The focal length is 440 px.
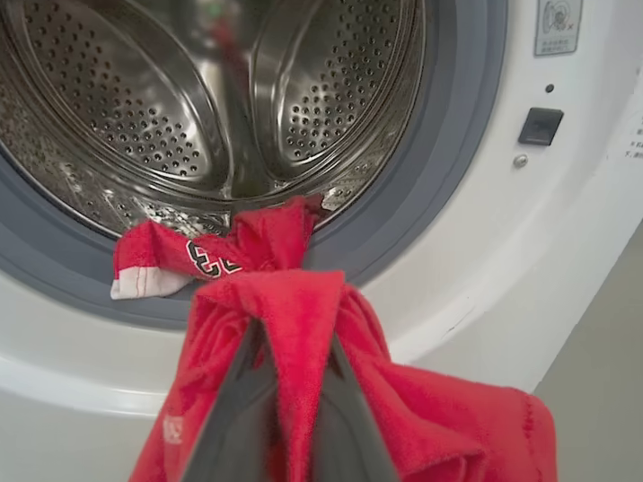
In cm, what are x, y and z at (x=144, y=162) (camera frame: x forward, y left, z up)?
(62.8, 25.5, 11.3)

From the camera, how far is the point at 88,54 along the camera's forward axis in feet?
1.768

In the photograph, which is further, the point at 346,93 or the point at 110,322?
the point at 346,93

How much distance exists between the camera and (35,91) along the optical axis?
1.775 feet

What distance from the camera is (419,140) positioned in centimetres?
28.5

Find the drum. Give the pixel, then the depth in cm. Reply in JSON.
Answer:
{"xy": [133, 83], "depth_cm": 56.5}

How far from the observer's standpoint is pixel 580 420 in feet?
2.243

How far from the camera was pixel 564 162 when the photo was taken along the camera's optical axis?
28.8 cm

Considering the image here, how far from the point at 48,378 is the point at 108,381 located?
4.2 cm

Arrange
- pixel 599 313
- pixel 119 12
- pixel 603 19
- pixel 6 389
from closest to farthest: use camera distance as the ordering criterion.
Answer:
pixel 603 19, pixel 6 389, pixel 119 12, pixel 599 313

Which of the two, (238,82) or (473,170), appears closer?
(473,170)

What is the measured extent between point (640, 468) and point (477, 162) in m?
0.628

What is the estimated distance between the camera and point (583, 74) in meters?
0.261

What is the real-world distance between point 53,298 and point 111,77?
0.381 meters

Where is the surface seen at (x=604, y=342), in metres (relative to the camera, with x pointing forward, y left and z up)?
(0.860, -0.555, -0.200)

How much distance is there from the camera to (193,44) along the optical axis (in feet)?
1.789

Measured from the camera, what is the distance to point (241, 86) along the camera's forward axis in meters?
0.574

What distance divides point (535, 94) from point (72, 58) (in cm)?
53.3
